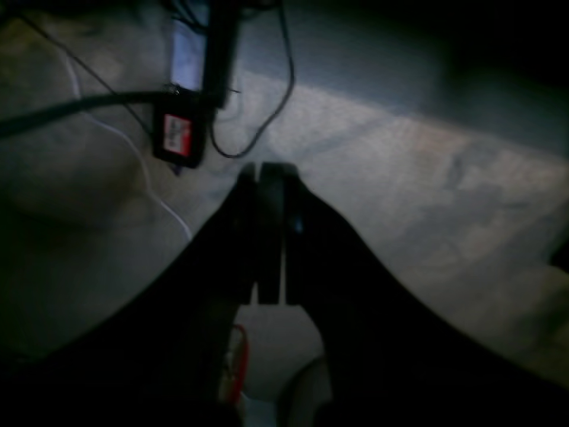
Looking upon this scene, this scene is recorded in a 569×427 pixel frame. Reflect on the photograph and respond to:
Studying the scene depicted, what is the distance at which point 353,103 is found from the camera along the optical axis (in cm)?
23.9

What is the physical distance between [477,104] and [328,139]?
4.24 inches

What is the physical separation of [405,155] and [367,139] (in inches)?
1.33

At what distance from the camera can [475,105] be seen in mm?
236

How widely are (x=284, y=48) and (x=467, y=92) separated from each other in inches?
5.21

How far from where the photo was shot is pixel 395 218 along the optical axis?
0.936 ft

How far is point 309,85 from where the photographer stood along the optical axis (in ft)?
0.765

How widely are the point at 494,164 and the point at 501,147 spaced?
0.046 ft

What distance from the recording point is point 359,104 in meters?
0.239

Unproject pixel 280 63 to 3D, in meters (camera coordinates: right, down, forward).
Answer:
(-0.003, -0.104, 0.226)

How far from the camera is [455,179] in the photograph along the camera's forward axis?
0.265m

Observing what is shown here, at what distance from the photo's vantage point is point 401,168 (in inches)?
10.35

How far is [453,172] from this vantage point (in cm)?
26.2

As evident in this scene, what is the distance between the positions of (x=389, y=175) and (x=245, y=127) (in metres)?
0.122

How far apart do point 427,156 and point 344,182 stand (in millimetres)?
66

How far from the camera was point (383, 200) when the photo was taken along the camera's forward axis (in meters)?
0.277

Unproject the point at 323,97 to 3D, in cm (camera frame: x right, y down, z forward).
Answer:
(2.9, -8.4, 23.7)

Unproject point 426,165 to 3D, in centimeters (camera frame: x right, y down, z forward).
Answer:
(11.2, -3.8, 26.0)
